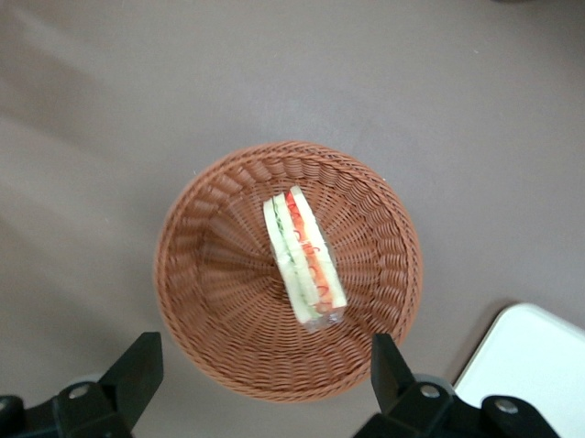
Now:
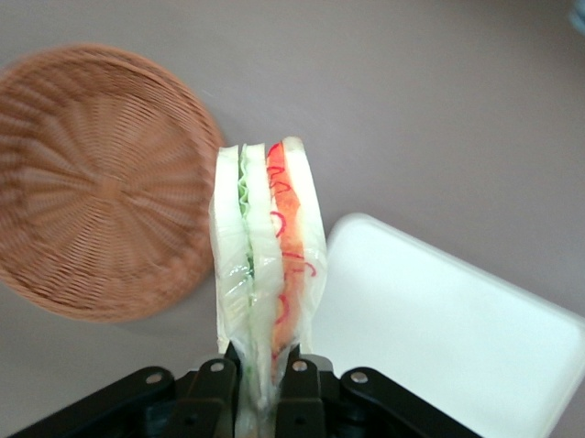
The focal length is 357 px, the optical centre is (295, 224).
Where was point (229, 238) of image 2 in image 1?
out of view
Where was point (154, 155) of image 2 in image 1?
[332, 240]
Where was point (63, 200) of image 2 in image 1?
[238, 278]
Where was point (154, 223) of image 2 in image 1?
hidden
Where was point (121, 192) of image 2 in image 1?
hidden
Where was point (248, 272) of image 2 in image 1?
out of view
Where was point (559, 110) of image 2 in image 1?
out of view
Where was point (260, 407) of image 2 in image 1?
out of view
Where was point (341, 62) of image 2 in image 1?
[518, 154]
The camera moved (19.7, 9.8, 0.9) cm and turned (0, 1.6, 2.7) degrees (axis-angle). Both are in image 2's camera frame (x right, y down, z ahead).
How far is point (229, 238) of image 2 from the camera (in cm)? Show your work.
In image 1: out of view, so can't triangulate
Depth by eye ≈ 16.3 cm
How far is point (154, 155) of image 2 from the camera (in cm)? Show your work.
In image 1: (332, 240)
Lens distortion: small
Without the rotation = (332, 240) rotated by (0, -1.6, -2.7) degrees = (323, 238)
Shift in x = 323 - 154 = 169 px
Pixels from centre = 323 - 295 = 28 px
Depth = (focal length · move right - pixels from centre · move ahead) / shift = (357 · 19.7 - 28 · 0.9) / 169 = (7032.9 - 25.2) / 169 = 7007.7 / 169 = 41.5 cm
